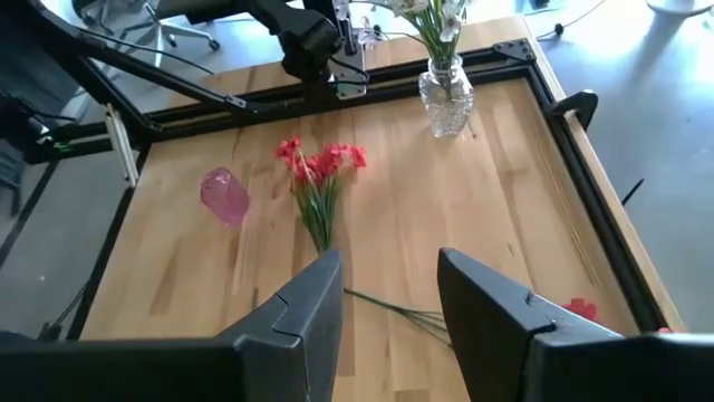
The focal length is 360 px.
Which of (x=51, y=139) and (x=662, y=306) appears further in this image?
(x=51, y=139)

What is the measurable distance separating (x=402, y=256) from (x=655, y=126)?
5.304ft

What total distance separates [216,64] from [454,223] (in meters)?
2.265

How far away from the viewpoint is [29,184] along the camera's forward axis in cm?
207.4

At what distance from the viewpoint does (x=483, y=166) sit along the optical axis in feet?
1.800

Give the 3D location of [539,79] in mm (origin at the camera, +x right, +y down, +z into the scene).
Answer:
(294, -203, 605)

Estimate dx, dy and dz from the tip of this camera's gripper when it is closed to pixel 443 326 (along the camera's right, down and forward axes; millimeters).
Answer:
(85, 132, 325)

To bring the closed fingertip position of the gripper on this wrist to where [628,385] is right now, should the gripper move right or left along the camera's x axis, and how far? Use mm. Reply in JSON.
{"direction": "right", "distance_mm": 19}

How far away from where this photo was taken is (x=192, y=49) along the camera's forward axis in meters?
2.453

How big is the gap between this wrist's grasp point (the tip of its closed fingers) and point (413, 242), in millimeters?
399

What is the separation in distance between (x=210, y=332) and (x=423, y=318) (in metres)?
0.284

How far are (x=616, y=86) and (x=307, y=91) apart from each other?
1.671 metres

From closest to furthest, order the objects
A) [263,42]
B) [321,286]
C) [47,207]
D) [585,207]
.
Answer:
[321,286]
[585,207]
[47,207]
[263,42]

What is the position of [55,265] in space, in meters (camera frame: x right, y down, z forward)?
(-1.462, 0.304, 1.698)

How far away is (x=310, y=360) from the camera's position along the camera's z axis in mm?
63

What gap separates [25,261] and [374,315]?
211.0 cm

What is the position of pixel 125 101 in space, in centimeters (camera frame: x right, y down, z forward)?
(-42.9, -18.0, 64.6)

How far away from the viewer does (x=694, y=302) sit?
1.146 meters

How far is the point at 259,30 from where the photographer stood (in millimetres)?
2422

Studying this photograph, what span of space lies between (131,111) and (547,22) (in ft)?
7.040

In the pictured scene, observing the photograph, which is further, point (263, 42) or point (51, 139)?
point (263, 42)

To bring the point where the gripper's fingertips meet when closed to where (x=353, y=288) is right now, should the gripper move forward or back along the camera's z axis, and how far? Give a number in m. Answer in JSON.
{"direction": "forward", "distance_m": 0.373}

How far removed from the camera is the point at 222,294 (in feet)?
1.684

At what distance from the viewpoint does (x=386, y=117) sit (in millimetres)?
643

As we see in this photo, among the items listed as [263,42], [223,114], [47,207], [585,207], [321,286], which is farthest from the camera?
[263,42]

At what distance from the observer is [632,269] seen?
1.365 ft

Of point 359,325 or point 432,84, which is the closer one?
point 359,325
